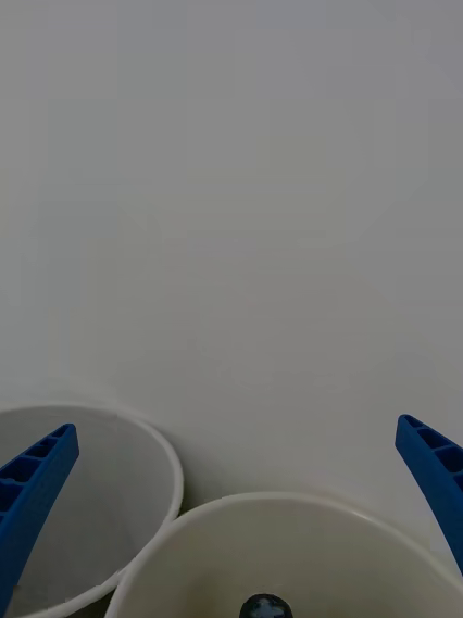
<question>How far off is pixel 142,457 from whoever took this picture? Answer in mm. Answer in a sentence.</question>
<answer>Pixel 142,457 sits 357 millimeters from the camera.</answer>
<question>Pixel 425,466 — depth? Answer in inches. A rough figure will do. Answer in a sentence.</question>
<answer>The camera sees pixel 425,466 at a depth of 5 inches.</answer>
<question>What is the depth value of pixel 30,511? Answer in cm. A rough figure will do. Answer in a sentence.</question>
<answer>The range from the camera to pixel 30,511 is 11 centimeters.</answer>
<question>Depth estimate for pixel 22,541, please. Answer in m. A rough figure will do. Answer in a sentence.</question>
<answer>Measured from the camera, pixel 22,541 is 0.10 meters away.</answer>
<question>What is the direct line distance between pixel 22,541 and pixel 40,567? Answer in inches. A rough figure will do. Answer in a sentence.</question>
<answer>Going straight from pixel 22,541 to pixel 40,567 covers 13 inches.</answer>
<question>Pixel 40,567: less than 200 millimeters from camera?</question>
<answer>No.</answer>
